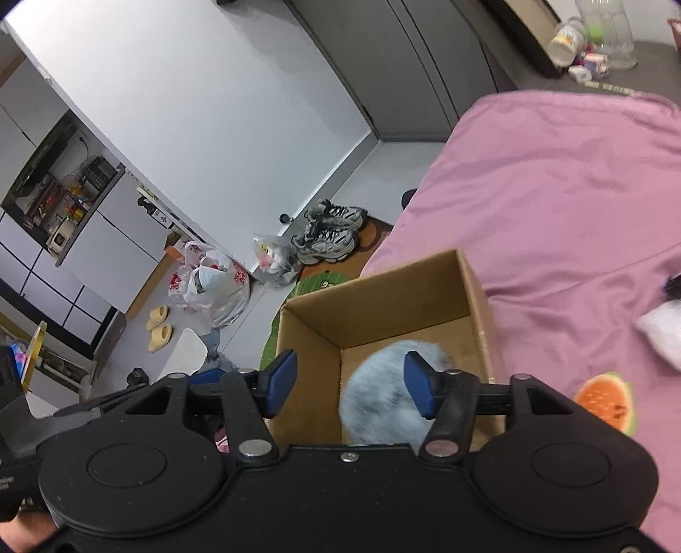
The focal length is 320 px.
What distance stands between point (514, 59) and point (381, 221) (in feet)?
2.57

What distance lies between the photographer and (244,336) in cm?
122.9

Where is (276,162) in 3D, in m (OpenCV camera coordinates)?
(-0.305, -0.499, 1.251)

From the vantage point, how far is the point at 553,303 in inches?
9.43

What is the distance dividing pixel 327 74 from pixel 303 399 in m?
1.47

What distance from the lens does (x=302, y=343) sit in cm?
27.7

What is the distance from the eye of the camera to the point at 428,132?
1325 mm

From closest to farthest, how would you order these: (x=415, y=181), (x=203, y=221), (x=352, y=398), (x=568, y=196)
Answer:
(x=352, y=398)
(x=568, y=196)
(x=203, y=221)
(x=415, y=181)

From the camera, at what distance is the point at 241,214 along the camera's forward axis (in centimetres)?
122.0

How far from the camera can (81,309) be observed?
2.12 metres

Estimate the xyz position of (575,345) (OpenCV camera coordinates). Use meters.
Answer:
(0.188, 0.053, 0.211)

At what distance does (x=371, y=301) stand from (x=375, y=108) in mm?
1421

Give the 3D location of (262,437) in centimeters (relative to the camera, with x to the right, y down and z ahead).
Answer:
(-1.8, 3.3, 6.0)

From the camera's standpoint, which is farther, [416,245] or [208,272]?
[208,272]

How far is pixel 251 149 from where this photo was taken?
116.1 cm

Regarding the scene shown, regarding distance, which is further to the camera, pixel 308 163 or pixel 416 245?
pixel 308 163

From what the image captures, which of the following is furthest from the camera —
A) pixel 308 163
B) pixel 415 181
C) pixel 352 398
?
pixel 308 163

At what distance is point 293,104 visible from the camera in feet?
3.98

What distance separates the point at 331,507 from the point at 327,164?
149.5 centimetres

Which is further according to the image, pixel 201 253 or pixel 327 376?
pixel 201 253

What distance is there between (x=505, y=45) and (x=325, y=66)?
3.417 ft

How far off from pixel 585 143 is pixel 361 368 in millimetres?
377

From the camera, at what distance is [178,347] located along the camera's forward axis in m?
1.43
